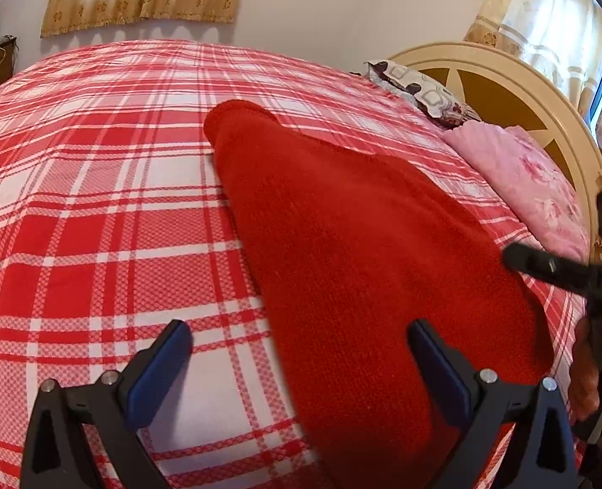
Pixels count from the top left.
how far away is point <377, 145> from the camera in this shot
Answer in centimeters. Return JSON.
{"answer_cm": 35.5}

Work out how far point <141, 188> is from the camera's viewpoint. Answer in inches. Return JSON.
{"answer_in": 5.9}

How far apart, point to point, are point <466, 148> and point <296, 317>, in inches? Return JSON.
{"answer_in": 28.6}

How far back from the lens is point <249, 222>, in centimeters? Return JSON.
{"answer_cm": 13.0}

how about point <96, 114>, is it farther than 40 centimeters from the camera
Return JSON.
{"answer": false}

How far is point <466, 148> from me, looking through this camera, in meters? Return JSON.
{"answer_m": 0.578}

